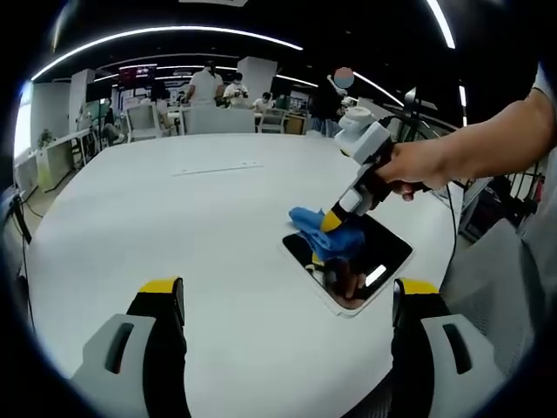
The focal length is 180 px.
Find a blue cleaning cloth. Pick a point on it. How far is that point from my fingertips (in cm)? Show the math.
Where the fingertips would meet: at (282, 280), depth ~ 12.4 cm
Blue cleaning cloth: at (339, 243), depth ~ 27.7 cm
Forward = object depth - fingertip depth = 27.7 - 12.4 = 15.3 cm
Right of the fingertips ~ 8.7 cm
Down from the fingertips ~ 0.3 cm
Straight-line distance = sqrt(forward**2 + right**2 + down**2) = sqrt(15.3**2 + 8.7**2 + 0.3**2) = 17.6 cm
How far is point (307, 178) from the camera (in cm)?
56.6
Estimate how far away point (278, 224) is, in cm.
34.5
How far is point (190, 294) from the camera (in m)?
0.191
